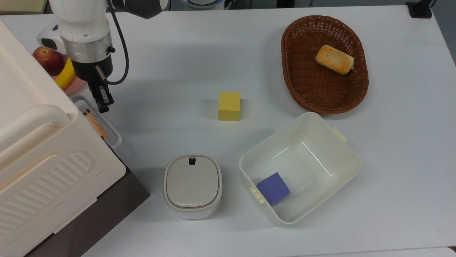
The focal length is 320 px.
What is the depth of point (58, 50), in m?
0.582
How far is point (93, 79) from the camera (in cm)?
62.7
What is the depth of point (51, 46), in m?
0.583
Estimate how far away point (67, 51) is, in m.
0.569
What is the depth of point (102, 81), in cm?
64.0
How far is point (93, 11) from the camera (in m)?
0.513
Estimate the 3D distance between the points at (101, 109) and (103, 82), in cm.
11.2
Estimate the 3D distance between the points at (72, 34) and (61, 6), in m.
0.054
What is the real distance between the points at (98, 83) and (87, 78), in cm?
2.3
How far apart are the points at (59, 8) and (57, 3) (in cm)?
0.8
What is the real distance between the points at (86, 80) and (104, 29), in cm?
11.9
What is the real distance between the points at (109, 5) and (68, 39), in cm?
10.3
